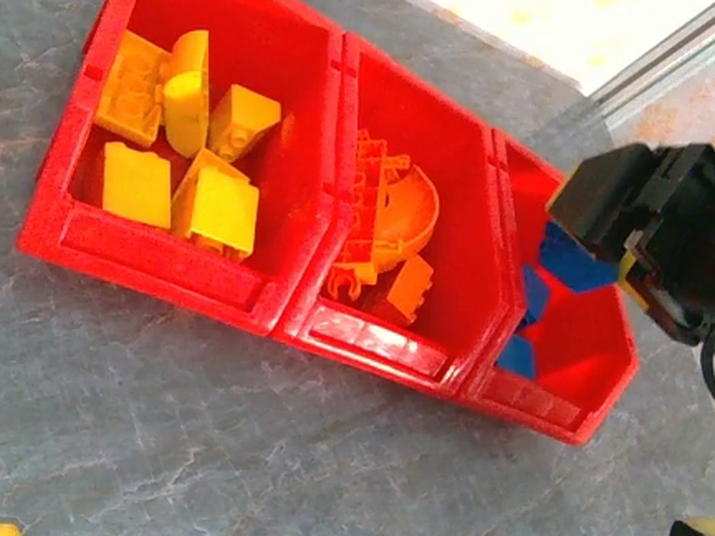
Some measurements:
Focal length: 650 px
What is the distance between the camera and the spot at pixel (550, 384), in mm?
458 mm.

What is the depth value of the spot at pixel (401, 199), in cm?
The camera is 41.6 cm from the spot at pixel (401, 199).

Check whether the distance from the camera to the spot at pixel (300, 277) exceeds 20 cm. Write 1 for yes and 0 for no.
1

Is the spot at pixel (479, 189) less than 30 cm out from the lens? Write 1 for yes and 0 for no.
0

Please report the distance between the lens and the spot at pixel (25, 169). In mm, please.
306 mm.

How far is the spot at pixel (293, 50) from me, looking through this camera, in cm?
About 37.6 cm.

